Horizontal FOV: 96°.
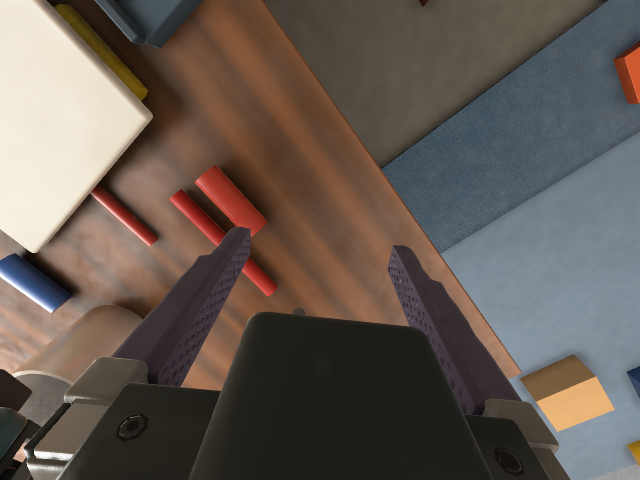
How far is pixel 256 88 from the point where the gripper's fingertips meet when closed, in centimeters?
16.8

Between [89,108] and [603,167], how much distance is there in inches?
52.92

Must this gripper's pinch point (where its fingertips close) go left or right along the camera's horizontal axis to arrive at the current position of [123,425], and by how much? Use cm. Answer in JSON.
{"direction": "left", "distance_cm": 3.5}

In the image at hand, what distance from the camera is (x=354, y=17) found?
83.2 cm

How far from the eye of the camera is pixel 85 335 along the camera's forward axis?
296 mm

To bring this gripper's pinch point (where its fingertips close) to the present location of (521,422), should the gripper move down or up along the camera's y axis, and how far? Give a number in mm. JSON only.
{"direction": "down", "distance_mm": 38}

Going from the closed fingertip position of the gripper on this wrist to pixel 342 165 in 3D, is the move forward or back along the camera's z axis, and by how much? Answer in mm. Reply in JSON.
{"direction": "forward", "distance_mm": 107}

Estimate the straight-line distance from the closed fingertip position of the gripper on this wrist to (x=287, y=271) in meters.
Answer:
0.162

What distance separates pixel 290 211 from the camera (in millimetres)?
295

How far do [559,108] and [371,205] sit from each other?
98.9 cm

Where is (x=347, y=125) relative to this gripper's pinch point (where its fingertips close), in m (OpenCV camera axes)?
(0.024, -0.109, 0.093)

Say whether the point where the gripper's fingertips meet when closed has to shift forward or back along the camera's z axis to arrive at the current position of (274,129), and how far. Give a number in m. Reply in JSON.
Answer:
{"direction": "forward", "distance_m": 0.095}

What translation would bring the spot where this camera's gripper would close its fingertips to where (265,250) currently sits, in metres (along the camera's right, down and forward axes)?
(-0.059, 0.006, 0.145)

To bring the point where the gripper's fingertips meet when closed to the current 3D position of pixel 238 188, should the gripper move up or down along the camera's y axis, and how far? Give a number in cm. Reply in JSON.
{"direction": "up", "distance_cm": 5.6}

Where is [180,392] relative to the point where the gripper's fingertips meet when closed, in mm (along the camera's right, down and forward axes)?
(-28, 25, -111)

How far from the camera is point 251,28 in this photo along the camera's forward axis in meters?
0.233

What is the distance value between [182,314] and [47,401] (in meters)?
0.346

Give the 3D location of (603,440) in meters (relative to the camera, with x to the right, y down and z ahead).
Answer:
(1.487, 1.052, 1.521)

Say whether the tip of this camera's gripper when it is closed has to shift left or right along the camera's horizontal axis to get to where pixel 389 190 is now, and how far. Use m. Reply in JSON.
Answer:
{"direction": "right", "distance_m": 0.068}

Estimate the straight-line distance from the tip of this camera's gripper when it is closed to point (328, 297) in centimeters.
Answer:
17.9
